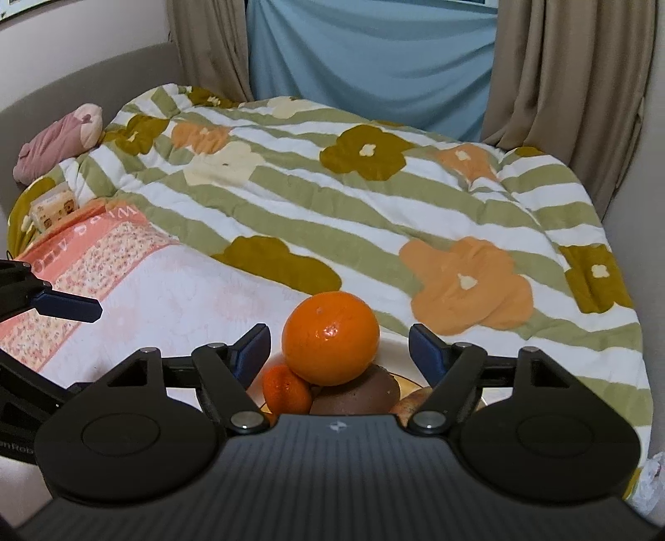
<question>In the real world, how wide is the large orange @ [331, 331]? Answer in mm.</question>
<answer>57 mm.</answer>
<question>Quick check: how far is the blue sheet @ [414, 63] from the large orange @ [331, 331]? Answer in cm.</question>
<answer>131.3 cm.</answer>
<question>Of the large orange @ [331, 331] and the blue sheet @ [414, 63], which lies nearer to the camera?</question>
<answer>The large orange.</answer>
